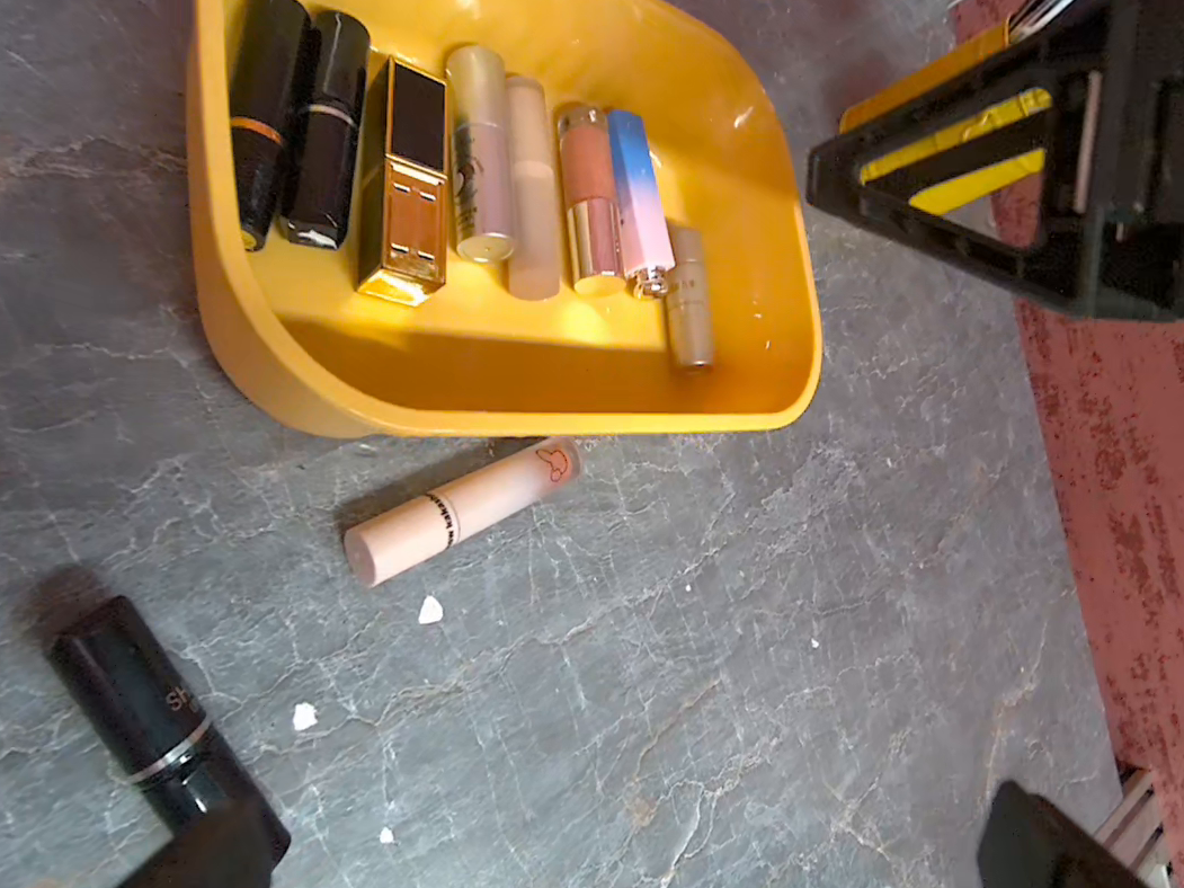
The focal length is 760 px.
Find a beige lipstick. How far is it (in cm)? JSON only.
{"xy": [463, 511], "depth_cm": 25.3}
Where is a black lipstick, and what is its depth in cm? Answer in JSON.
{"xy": [141, 715], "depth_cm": 18.2}
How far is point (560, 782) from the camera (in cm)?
27.7
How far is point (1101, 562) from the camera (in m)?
0.699
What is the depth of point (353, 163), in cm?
25.0
